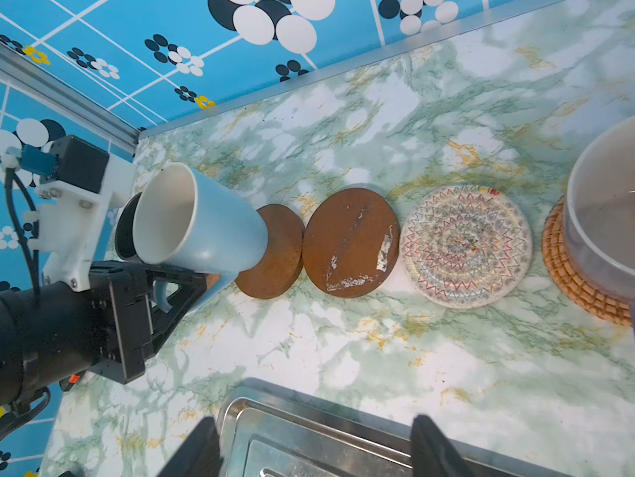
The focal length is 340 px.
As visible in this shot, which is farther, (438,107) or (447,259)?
(438,107)

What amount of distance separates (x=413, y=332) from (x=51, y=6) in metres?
0.62

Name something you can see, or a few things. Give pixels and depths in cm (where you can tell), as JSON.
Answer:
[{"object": "rattan disc", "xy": [562, 265], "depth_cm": 25.4}, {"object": "tabletop", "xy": [378, 365], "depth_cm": 30.7}, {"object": "light blue cup", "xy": [200, 224], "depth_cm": 26.8}, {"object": "grey spiral disc", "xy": [464, 245], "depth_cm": 29.2}, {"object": "dark-brown disc", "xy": [271, 260]}]

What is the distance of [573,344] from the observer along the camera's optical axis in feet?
0.79

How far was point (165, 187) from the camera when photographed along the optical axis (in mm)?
312

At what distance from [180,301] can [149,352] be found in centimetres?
5.4

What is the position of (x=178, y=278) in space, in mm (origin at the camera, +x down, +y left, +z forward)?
(32, 116, 282)

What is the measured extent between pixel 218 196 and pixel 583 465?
317 millimetres

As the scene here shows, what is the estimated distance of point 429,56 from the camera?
37.6 cm

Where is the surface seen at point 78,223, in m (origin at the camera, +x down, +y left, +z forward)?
(-0.010, 0.163, 0.228)

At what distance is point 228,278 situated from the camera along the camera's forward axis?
333mm

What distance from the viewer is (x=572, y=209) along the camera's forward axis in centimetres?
18.8

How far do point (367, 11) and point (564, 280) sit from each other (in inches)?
13.68

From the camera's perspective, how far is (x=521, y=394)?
24.8cm

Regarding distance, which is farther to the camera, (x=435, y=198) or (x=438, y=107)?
(x=438, y=107)

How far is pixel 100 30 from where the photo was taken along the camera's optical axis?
1.641 ft

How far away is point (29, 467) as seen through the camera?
591mm

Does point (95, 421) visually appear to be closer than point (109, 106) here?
Yes
